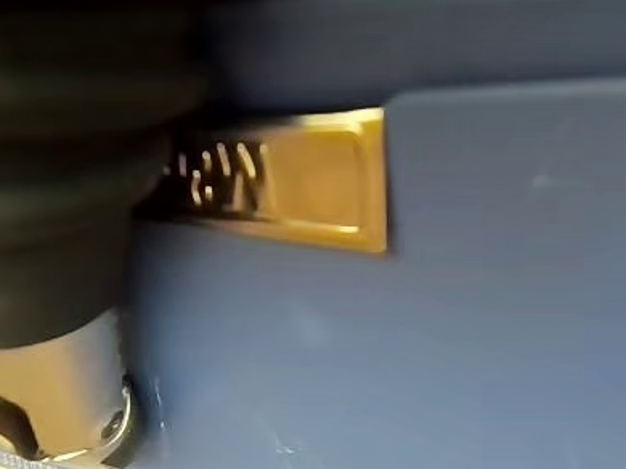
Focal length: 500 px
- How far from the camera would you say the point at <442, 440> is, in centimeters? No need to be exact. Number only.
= 9
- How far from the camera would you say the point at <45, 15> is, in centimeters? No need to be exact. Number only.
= 6
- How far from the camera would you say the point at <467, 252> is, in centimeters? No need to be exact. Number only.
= 9
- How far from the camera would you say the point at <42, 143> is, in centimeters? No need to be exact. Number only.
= 6
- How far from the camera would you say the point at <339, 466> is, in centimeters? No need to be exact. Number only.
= 9
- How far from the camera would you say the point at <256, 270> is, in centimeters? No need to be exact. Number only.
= 9
